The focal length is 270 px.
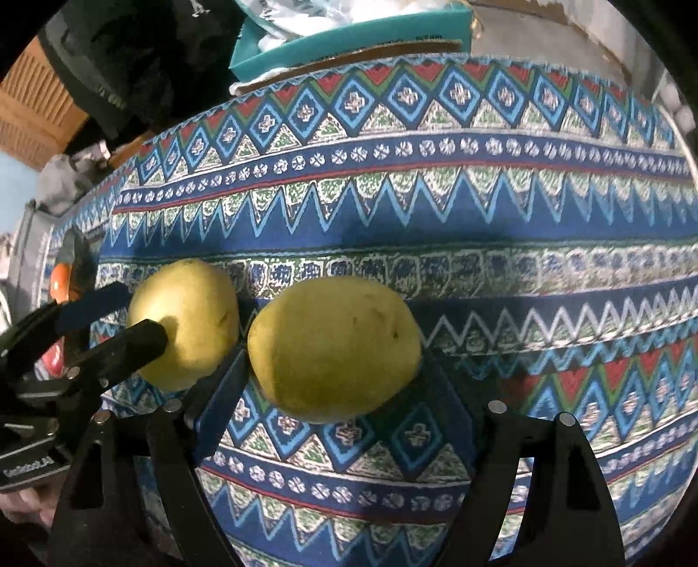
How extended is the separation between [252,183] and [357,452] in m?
0.186

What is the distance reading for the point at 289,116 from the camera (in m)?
0.170

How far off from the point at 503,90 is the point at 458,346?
171 mm

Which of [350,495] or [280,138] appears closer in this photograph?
[350,495]

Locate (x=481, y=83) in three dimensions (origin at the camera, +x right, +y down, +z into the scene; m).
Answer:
(0.098, -0.135, 0.126)

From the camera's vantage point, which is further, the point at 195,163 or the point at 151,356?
the point at 195,163

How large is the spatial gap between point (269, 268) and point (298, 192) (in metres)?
0.053

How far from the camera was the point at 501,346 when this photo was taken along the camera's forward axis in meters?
0.116

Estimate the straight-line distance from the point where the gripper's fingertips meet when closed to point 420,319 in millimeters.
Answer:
45

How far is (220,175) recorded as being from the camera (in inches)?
7.40

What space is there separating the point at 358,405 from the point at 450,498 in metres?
0.086

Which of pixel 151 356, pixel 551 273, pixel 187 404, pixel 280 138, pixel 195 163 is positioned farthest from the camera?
pixel 195 163

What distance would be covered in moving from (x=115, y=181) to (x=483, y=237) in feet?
1.389

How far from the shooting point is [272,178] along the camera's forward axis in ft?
0.571

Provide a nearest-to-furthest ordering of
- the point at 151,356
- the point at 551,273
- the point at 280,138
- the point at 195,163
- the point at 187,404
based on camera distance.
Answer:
1. the point at 187,404
2. the point at 151,356
3. the point at 551,273
4. the point at 280,138
5. the point at 195,163

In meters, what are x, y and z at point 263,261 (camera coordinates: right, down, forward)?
(-0.047, -0.013, 0.166)

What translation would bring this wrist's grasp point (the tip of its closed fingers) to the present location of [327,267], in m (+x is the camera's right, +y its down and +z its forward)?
(-0.007, -0.045, 0.024)

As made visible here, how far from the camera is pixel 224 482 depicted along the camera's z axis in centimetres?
13.4

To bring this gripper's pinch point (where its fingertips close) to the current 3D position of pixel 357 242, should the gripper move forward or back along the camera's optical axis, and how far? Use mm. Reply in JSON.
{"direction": "forward", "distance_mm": 22}

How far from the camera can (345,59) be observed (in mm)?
271

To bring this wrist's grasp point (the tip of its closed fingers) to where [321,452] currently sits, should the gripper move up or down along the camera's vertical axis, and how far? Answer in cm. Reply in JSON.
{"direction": "down", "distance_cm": 5.9}

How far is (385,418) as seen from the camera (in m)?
0.126

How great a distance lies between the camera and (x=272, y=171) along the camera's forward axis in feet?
0.574

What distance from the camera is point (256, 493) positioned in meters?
0.127

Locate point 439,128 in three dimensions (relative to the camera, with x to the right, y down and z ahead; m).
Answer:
(0.064, -0.097, 0.141)

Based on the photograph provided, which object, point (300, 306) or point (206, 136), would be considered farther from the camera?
point (206, 136)

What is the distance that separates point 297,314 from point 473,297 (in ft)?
0.295
